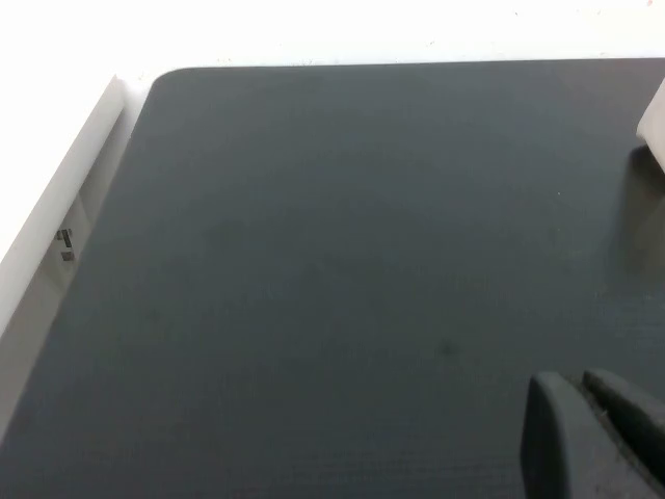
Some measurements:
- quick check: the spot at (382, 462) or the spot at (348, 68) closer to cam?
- The spot at (382, 462).
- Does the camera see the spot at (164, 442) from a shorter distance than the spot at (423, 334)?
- Yep.
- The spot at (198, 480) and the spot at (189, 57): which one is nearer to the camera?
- The spot at (198, 480).
